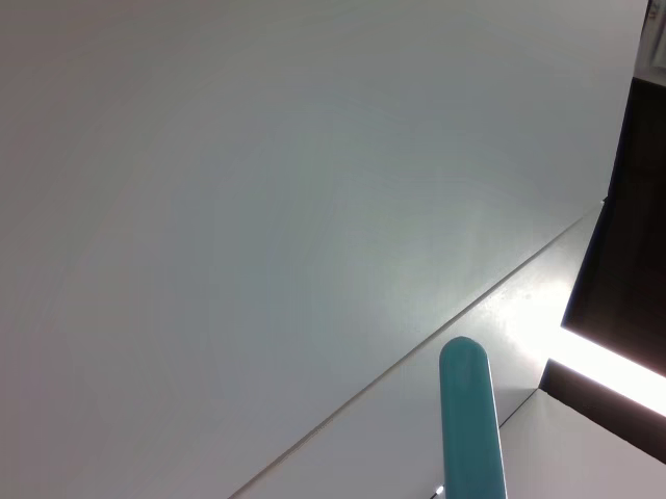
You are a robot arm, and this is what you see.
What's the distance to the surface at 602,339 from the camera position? 94.6 inches.
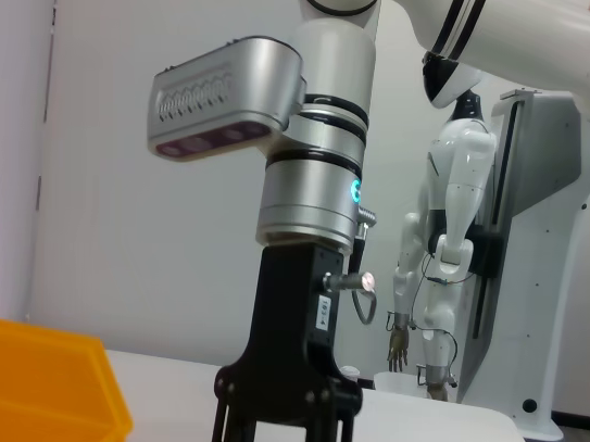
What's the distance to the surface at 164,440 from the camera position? 24.1 inches.
